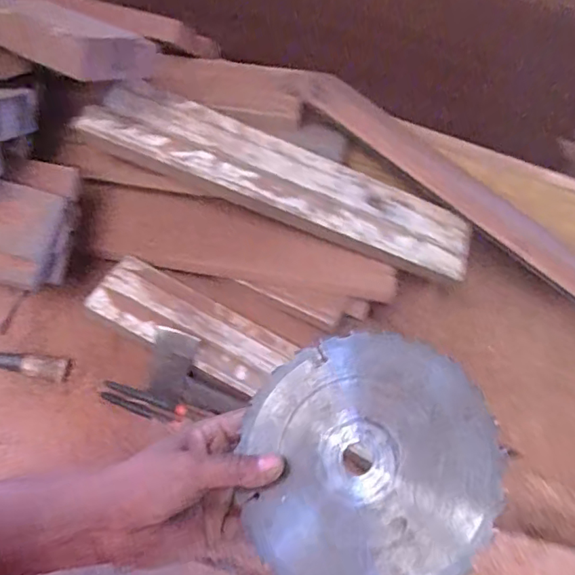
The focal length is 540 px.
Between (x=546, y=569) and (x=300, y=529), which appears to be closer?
(x=300, y=529)

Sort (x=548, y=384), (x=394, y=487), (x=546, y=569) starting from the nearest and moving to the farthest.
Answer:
(x=394, y=487)
(x=546, y=569)
(x=548, y=384)

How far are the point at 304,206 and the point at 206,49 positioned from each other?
508mm

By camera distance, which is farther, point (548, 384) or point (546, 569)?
point (548, 384)

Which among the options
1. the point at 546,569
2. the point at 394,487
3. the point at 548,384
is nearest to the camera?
the point at 394,487

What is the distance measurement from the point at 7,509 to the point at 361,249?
65.2 cm

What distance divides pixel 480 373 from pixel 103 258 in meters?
0.759

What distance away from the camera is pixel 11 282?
0.822 metres

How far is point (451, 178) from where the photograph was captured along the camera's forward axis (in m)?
1.119

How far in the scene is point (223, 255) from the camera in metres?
0.949

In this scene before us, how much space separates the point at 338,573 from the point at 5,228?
0.679 metres

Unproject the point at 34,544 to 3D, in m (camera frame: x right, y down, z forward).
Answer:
(-0.162, 0.164, 0.337)

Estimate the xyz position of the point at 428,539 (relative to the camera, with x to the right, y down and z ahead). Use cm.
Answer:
(8.0, 14.2, 30.2)

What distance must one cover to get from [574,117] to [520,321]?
0.584m

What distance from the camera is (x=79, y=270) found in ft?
3.197

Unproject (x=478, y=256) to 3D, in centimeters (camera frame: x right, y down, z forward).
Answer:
(37.8, -6.0, 109.0)

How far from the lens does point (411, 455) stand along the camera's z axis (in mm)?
329

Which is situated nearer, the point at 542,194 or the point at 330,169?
the point at 330,169

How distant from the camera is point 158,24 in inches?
42.42

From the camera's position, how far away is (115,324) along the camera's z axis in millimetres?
853

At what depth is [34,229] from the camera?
0.778m

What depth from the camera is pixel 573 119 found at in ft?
4.444

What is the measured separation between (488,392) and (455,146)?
0.504 metres
